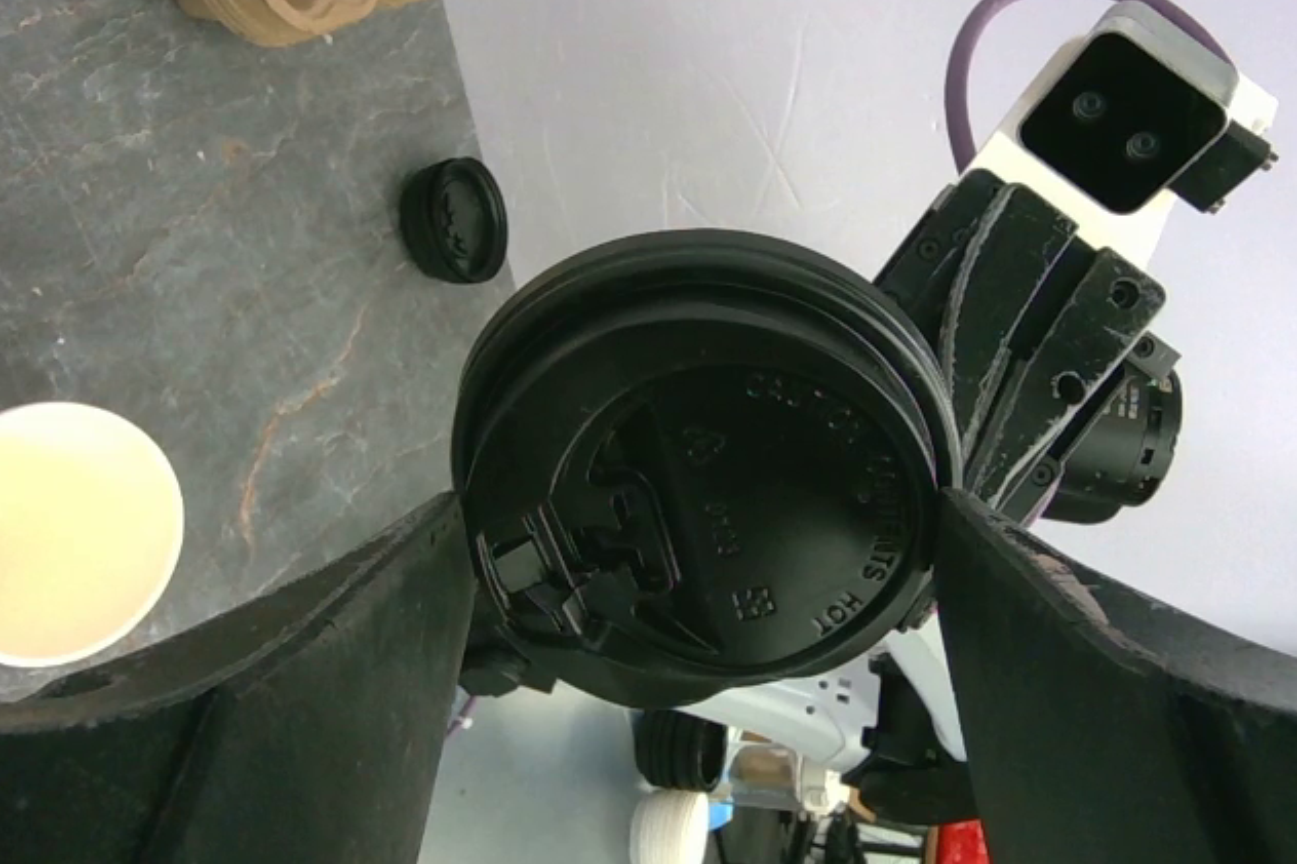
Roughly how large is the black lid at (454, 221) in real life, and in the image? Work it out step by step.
Physical size ≈ 9.0 cm
Edges: (454, 159), (454, 282)
Size in the image = 282 − 159 = 123 px
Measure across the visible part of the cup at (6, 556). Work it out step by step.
Physical size ≈ 8.2 cm
Edges: (6, 411), (6, 663)
Size in the image = 663 − 411 = 252 px
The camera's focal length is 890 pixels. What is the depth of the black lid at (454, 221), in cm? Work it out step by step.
Distance from the camera = focal length × physical size ÷ size in the image = 890 × 9.0 ÷ 123 = 65.1 cm
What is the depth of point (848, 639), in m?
0.148
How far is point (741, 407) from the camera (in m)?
0.135
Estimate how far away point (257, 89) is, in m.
0.524
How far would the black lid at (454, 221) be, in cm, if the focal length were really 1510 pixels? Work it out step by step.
Distance from the camera = focal length × physical size ÷ size in the image = 1510 × 9.0 ÷ 123 = 110.5 cm
